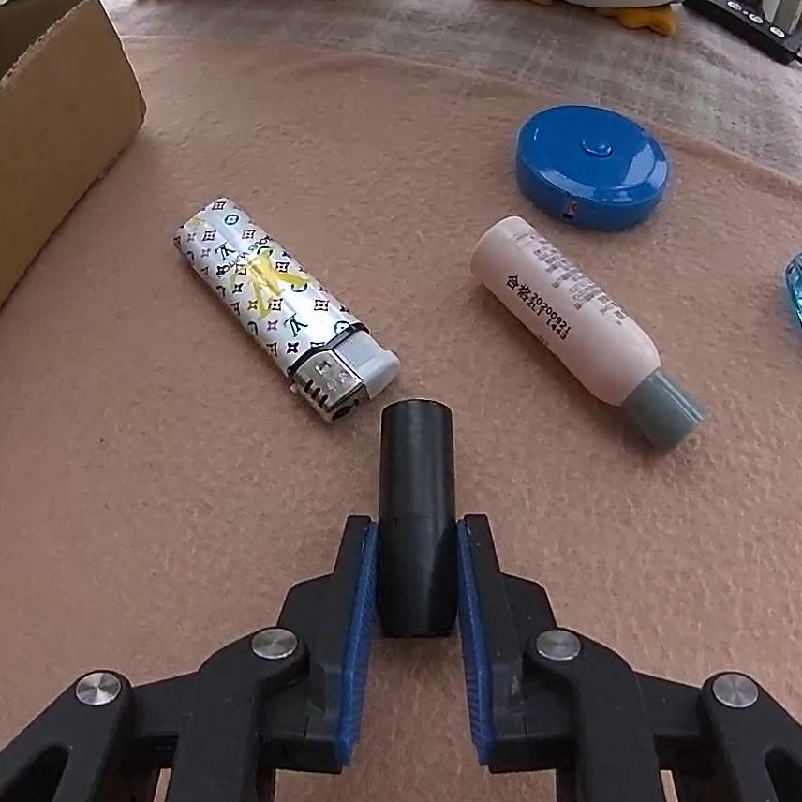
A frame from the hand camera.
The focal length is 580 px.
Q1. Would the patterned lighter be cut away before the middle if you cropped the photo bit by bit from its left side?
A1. yes

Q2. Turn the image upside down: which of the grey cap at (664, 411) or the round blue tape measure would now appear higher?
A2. the grey cap

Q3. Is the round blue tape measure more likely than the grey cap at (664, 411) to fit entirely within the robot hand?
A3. no

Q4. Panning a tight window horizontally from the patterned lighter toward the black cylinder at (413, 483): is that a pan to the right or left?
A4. right

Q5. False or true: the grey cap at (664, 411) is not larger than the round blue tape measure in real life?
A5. true

